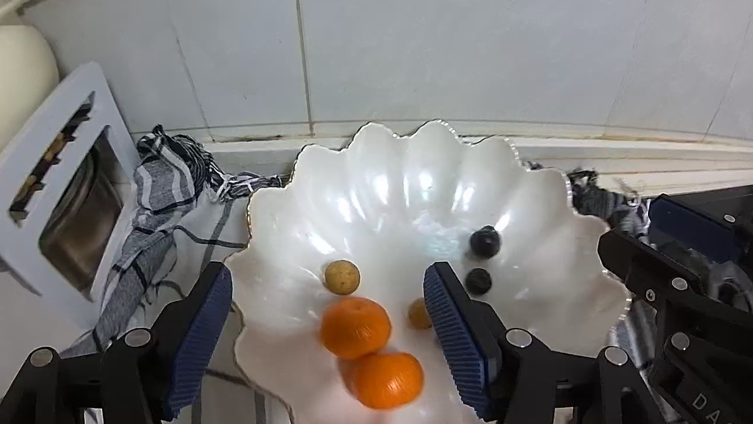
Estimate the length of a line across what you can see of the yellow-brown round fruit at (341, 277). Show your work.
Real span ≈ 2.8 cm
Endpoints: (322, 277), (360, 277)
Apparent span = 360 − 322 = 38 px
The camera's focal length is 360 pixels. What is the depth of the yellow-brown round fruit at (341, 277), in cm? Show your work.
Depth = focal length × real span / apparent span = 360 × 2.8 / 38 = 26.5 cm
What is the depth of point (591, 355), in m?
0.165
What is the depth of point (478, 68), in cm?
29.0
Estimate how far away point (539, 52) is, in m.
0.271
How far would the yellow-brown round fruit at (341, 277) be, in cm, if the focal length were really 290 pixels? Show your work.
Depth = focal length × real span / apparent span = 290 × 2.8 / 38 = 21.4 cm
